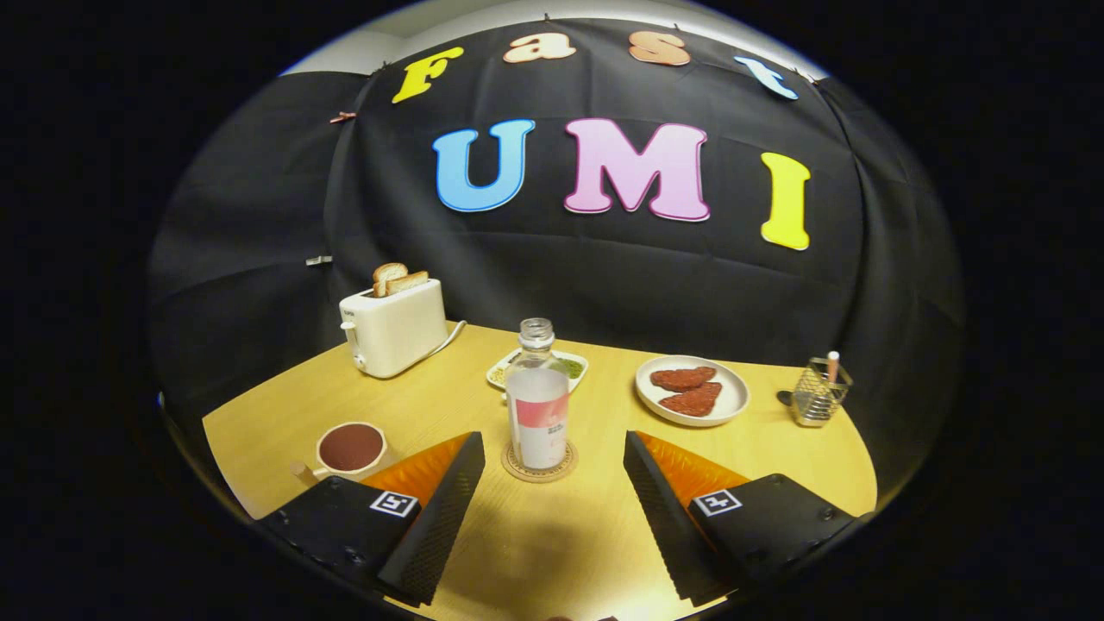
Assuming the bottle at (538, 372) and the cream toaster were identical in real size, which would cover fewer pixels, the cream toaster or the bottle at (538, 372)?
The cream toaster.

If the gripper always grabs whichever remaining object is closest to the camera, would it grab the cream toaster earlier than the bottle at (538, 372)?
No.

